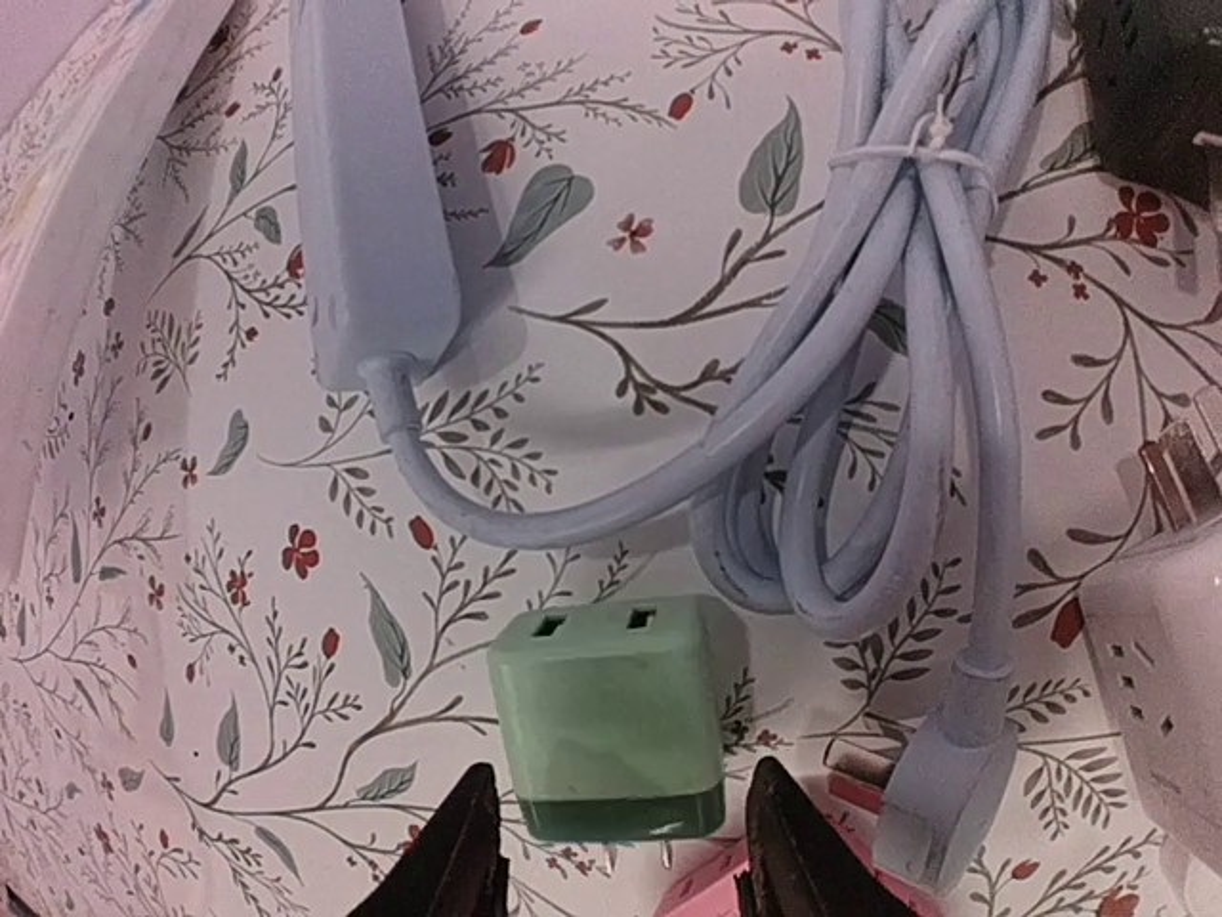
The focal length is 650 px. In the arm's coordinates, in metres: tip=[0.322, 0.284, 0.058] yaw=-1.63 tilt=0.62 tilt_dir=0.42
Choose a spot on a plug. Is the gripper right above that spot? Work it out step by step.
Plug: pixel (604, 696)
Spot straight below the gripper: (645, 763)
Offset right in the image ≈ -0.007 m
Offset up in the image ≈ 0.013 m
Image right, in the arm's axes = (cos(yaw), sin(yaw)) = (cos(-1.63), sin(-1.63)) = (-0.059, -0.998)
Image up, in the arm's axes = (-sin(yaw), cos(yaw)) = (0.998, -0.059)
Move = offset right × image right + offset up × image up = -0.007 × (-0.059, -0.998) + 0.013 × (0.998, -0.059) = (0.013, 0.006) m
Target = tip + move = (0.322, 0.284) + (0.013, 0.006) = (0.335, 0.290) m
Distance to move = √(0.013² + 0.006²) = 0.014 m
Lined up (within 0.02 m)? 0.014 < 0.02, so yes
